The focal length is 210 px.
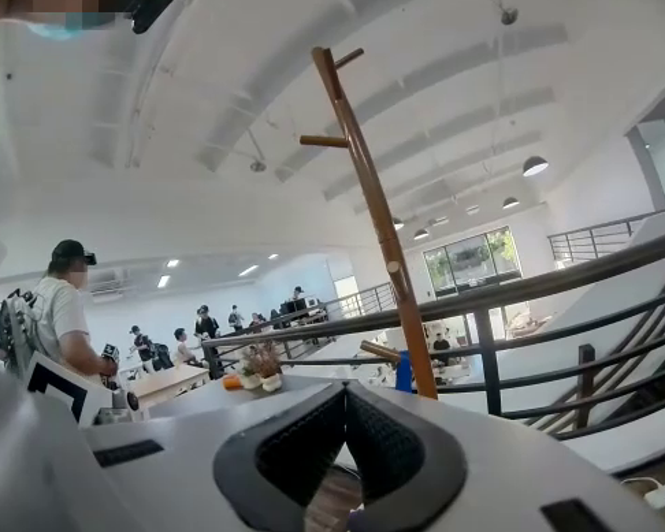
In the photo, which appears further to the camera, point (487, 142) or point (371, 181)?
point (487, 142)

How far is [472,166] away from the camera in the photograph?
169.75 inches

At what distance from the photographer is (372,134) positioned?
3.48m

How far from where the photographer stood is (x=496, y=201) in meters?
4.89

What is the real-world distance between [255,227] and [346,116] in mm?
4329

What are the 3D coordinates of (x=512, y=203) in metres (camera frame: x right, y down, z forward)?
(5.020, -1.900, 4.574)

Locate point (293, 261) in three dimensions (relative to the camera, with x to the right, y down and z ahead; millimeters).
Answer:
(-1067, -119, 5620)

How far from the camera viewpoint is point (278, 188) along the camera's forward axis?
424.6 centimetres

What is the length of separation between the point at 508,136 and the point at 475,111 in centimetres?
121.6

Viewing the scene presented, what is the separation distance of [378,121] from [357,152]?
373.8cm

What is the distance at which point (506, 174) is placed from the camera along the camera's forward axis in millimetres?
4401

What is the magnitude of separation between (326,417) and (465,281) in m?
7.17

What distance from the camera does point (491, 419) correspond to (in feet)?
0.17

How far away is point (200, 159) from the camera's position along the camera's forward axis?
2767 millimetres

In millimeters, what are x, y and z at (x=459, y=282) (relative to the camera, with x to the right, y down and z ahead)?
(4082, 478, 5964)

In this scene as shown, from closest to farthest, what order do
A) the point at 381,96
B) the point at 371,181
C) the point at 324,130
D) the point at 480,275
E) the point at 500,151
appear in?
1. the point at 371,181
2. the point at 381,96
3. the point at 324,130
4. the point at 500,151
5. the point at 480,275

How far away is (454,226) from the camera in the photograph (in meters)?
5.84

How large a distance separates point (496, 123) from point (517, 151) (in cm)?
128.3

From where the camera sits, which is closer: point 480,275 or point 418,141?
point 418,141

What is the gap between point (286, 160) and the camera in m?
3.57

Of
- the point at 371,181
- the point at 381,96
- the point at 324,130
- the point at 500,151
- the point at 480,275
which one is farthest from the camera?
the point at 480,275

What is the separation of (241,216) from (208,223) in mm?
672

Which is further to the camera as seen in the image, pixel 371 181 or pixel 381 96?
pixel 381 96
